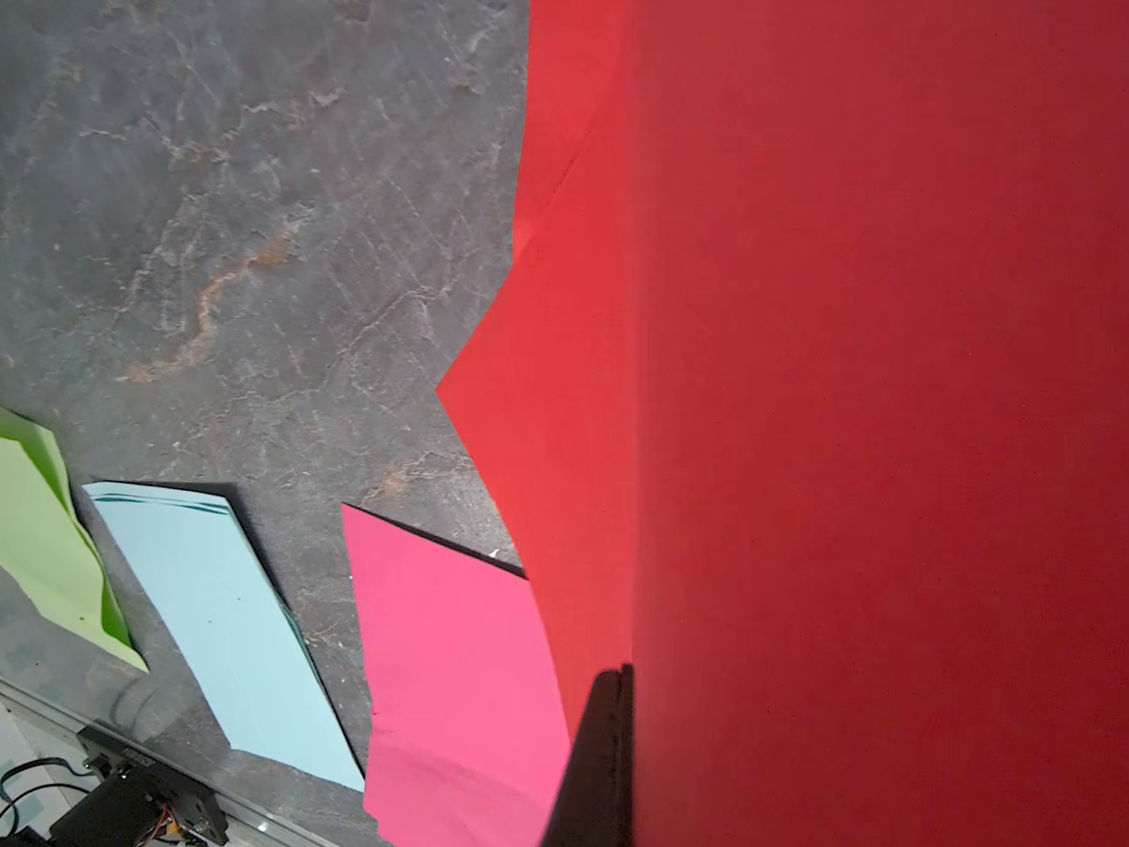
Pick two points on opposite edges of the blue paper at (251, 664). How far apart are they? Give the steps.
True size ≈ 22.1 cm
Edge pixels: (151, 487), (315, 776)
Size in pixels = √((315 − 151)² + (776 − 487)²) = 332 px
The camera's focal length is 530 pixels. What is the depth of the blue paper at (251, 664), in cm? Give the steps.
Distance from the camera = focal length × true size / size in pixels = 530 × 22.1 / 332 = 35.3 cm
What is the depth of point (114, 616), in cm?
40.8
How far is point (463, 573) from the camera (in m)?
0.24
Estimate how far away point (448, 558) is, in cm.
24.4
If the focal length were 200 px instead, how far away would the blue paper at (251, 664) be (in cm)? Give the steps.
Distance from the camera = focal length × true size / size in pixels = 200 × 22.1 / 332 = 13.3 cm
